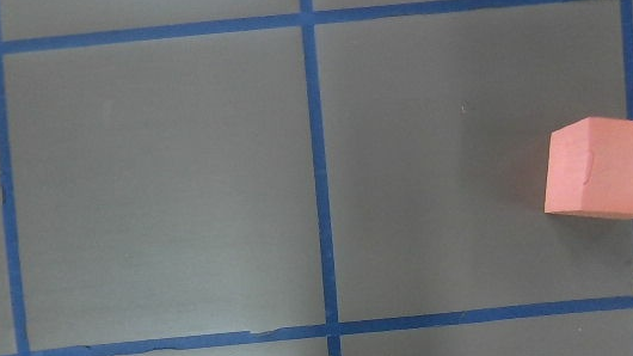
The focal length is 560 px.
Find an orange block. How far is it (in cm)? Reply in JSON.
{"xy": [609, 169], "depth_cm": 36.6}
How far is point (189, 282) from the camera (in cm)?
42.8
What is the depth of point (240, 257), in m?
0.427
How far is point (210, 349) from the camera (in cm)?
42.9
